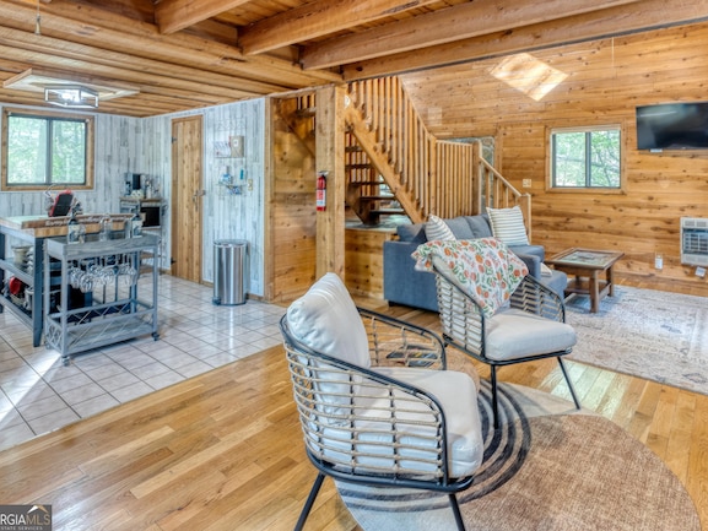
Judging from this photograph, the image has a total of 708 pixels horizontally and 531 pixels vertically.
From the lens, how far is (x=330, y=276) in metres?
1.97

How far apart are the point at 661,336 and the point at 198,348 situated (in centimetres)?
387

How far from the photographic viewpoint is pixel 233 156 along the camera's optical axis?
537 centimetres

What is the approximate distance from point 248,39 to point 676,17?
2.84 metres

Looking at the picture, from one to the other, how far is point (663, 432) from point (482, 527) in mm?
1318

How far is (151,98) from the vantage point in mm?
5291

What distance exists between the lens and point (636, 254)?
6.27 metres

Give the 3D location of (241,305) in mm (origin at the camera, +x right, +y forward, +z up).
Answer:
(-1210, 5013, -435)

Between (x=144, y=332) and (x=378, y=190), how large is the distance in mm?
3827

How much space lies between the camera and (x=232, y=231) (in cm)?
550

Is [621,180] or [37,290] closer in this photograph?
[37,290]

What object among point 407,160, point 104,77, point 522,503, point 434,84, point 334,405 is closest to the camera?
point 334,405

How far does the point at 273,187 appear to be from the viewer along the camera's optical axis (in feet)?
16.4

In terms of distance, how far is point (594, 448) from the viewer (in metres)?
2.19

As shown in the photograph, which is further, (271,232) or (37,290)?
(271,232)

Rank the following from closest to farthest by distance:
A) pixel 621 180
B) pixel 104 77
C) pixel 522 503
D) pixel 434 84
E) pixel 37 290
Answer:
pixel 522 503 < pixel 37 290 < pixel 104 77 < pixel 621 180 < pixel 434 84

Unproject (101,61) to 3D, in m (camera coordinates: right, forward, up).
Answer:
(-1.98, 3.69, 1.60)

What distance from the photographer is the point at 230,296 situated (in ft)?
16.5

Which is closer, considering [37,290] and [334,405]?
[334,405]

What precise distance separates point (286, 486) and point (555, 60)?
22.0 ft

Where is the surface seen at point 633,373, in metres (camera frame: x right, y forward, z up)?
(1.91, 3.12, -0.74)

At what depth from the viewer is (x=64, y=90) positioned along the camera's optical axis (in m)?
3.96

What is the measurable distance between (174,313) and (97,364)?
136 centimetres
